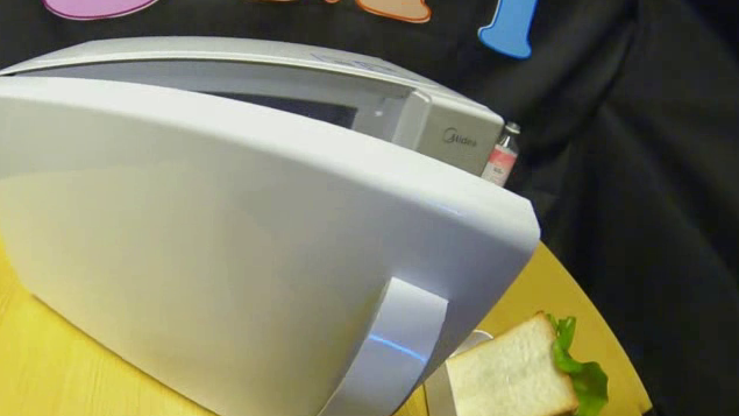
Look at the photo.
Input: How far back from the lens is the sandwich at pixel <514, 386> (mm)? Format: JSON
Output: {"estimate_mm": 254}
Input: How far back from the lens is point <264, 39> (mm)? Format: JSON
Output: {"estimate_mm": 584}
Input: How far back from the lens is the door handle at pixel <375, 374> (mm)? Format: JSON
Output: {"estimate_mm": 97}
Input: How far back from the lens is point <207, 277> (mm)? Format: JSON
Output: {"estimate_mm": 137}
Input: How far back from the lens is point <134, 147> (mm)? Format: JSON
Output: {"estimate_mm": 114}
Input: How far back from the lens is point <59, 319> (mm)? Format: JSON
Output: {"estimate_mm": 230}
